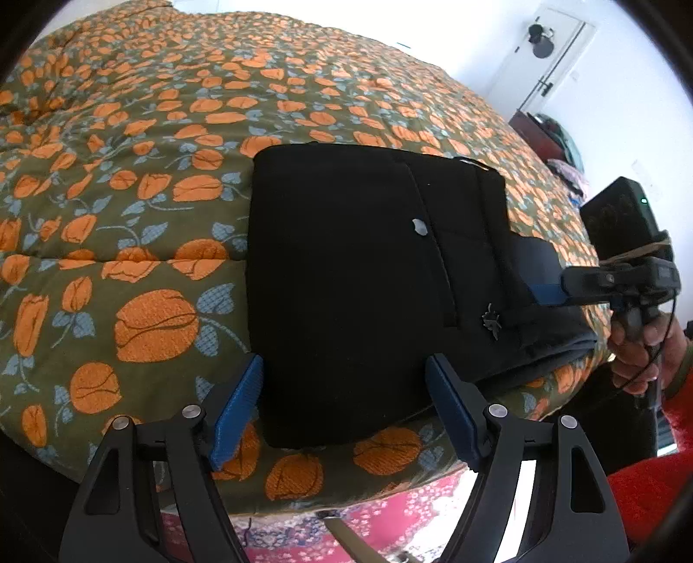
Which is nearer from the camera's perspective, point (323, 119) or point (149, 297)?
point (149, 297)

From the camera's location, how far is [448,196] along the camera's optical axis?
0.19 meters

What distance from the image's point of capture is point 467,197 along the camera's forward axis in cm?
19.7

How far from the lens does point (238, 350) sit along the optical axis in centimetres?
14.2

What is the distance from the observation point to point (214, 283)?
15.4cm

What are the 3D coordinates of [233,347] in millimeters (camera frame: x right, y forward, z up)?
(-62, 141, -35)

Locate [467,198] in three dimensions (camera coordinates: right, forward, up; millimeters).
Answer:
(102, 196, 72)

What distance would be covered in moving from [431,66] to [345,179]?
1.59m

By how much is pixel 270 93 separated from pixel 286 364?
1.326 feet

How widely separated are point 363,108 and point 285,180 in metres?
0.31

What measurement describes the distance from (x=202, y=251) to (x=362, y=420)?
5.75 inches

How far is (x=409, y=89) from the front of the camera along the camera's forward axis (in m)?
0.54

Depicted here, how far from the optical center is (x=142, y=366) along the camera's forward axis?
11.4cm

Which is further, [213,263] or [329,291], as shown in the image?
[213,263]

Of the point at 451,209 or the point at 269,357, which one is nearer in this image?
the point at 269,357

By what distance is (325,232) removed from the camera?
15.1 cm

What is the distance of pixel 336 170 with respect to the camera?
0.601 ft

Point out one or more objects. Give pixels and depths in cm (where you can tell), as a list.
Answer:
- orange-flowered bedspread [130, 173]: 17.6 cm
- patterned rug [390, 524]
- red sleeve [650, 485]
- dark cabinet [537, 134]: 130.9 cm
- white door [552, 60]
